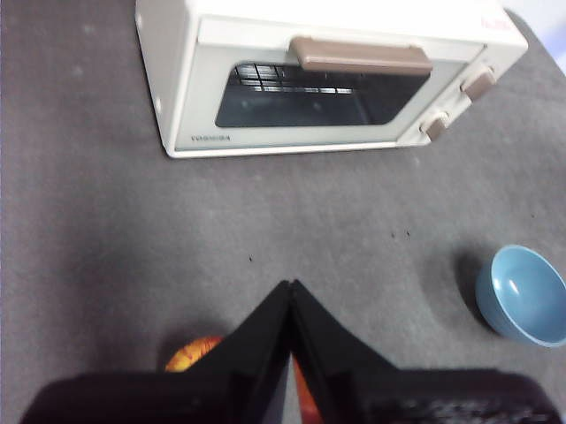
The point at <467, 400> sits 52 mm from the camera.
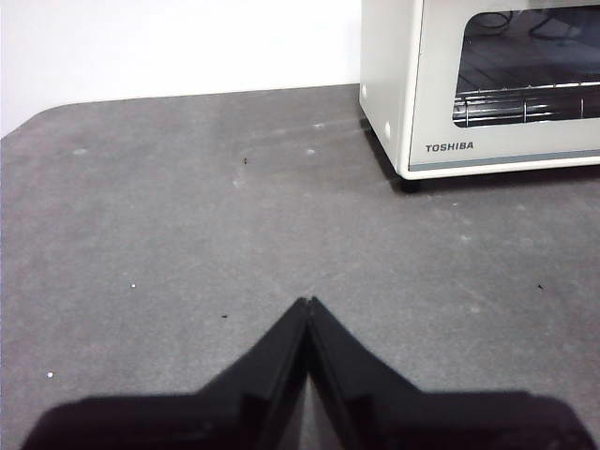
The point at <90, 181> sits 463 mm from the camera.
